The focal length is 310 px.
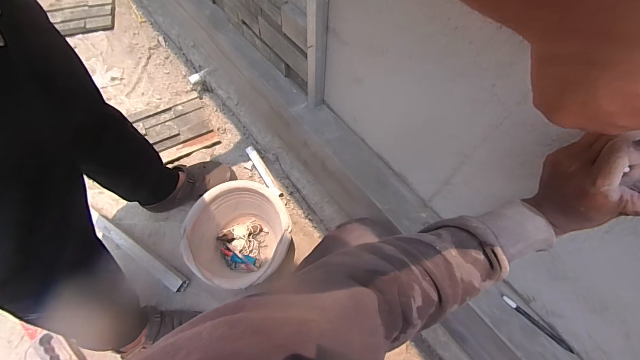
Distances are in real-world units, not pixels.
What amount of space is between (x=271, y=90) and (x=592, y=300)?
749 mm

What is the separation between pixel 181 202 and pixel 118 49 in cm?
77.7

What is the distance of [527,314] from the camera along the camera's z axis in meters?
0.565

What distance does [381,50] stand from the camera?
1.719ft

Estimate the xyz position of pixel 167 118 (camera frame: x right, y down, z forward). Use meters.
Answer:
(-0.515, -0.207, 1.046)

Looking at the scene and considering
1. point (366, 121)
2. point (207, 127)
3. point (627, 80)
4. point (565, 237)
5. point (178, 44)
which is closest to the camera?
point (627, 80)

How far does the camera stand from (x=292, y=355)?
203 mm

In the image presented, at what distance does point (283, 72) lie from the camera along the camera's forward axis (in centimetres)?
81.1

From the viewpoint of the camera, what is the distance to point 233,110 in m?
1.040

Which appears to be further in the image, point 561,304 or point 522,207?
point 561,304

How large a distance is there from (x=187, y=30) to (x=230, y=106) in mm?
339

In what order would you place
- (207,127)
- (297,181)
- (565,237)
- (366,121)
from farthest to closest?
(207,127) > (297,181) > (366,121) > (565,237)

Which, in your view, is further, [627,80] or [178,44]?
[178,44]

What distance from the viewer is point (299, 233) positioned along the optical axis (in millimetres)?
890

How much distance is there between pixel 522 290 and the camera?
565 mm

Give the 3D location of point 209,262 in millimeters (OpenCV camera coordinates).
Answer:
(-279, 209, 783)

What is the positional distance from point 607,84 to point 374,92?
1.523ft

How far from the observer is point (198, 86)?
3.717 ft

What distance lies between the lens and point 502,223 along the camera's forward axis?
13.64 inches

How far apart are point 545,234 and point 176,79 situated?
120.8 centimetres

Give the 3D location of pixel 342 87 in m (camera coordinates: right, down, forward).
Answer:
(0.049, -0.204, 0.684)

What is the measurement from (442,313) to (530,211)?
0.495 ft

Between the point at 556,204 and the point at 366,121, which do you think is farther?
the point at 366,121
